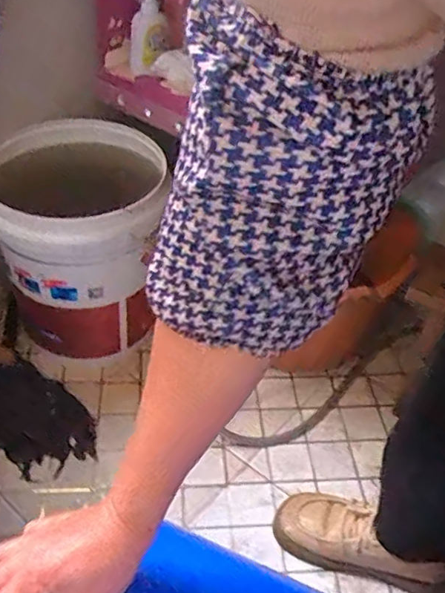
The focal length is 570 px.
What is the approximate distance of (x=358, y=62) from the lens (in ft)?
0.74

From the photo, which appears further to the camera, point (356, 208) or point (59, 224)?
point (59, 224)

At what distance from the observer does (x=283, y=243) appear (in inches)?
10.76

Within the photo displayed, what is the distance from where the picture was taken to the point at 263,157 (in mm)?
242

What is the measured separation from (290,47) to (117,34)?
92.5 centimetres

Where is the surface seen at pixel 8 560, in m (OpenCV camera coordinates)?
(-0.150, 0.185, 0.391)

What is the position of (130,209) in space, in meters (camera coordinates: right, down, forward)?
(-0.139, -0.131, 0.856)

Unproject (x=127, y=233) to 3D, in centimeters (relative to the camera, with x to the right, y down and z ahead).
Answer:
(-14.6, -9.7, 86.8)

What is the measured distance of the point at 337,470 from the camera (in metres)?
0.94

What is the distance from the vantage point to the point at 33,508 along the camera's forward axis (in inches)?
34.66

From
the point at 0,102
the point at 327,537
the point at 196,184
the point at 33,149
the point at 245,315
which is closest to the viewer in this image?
the point at 196,184

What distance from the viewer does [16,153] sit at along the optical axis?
1031 millimetres

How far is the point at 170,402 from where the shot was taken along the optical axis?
1.230ft

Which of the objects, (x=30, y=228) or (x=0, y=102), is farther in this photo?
(x=0, y=102)

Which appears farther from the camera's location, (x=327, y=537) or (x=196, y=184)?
(x=327, y=537)

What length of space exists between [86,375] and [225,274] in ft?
2.71

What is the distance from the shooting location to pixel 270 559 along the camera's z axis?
0.84 meters

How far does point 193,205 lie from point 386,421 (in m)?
0.84

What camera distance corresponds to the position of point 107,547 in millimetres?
374

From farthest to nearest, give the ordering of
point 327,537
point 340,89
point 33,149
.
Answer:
point 33,149 > point 327,537 > point 340,89

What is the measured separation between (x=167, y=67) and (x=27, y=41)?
244 mm

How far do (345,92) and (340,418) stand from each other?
851 mm

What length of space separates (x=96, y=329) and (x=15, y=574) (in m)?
0.69
